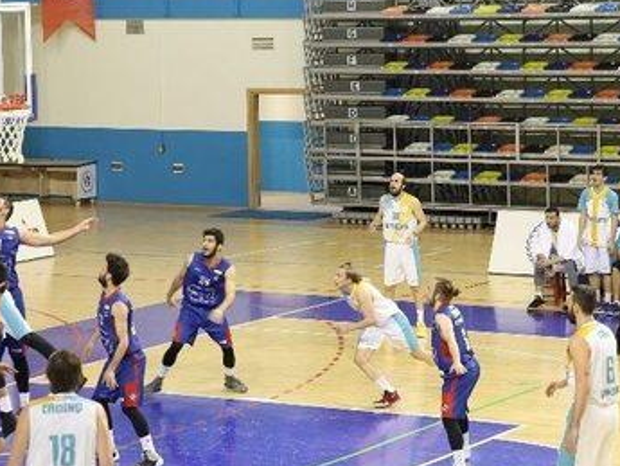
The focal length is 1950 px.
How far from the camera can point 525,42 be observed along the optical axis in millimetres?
33235

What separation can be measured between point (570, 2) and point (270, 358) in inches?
534

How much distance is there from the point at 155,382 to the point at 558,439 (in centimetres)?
432

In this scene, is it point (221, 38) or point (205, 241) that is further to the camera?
point (221, 38)

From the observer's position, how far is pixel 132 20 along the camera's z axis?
1497 inches

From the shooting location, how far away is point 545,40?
109 ft

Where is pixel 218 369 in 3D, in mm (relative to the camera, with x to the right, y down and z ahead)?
(-988, 1472, 20996)

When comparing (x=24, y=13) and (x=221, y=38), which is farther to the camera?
(x=221, y=38)

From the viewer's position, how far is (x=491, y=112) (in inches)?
1362

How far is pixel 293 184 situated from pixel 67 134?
4.96 metres

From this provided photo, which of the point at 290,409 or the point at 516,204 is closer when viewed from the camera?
the point at 290,409

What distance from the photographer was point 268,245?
3168cm

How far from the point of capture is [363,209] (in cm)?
3537

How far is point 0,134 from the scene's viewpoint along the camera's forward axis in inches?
954

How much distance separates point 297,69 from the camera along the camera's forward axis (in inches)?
1433

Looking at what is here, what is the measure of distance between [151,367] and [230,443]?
3.95 meters

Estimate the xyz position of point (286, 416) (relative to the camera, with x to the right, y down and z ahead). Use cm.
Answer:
(-22, 174, 1852)

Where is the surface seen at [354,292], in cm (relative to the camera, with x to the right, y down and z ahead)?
(42, 56, 1840)

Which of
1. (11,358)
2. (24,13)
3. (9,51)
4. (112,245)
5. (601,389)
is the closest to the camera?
(601,389)

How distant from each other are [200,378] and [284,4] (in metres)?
16.8

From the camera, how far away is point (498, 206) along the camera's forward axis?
111 feet

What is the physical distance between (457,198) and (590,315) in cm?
2144

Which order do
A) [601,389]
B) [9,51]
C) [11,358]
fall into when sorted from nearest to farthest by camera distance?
1. [601,389]
2. [11,358]
3. [9,51]
